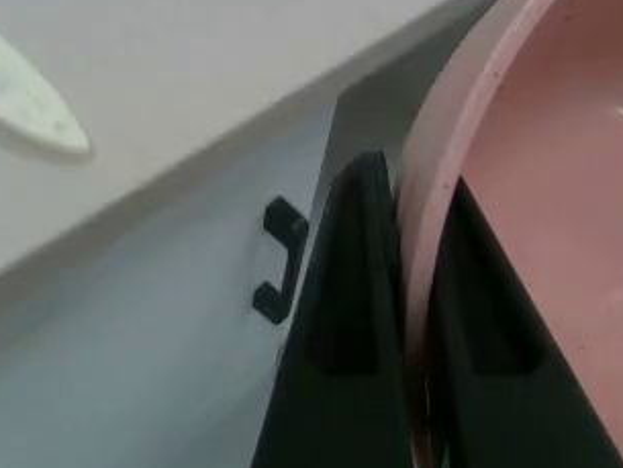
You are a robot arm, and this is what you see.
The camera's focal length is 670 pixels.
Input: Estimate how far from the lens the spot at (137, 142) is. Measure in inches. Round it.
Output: 9
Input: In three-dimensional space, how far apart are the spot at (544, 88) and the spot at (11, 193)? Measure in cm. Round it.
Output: 16
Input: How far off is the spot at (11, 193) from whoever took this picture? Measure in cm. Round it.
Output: 21
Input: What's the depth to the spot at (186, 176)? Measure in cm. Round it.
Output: 23
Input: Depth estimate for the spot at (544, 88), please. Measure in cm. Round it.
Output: 15
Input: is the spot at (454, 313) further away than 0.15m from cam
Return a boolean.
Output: false
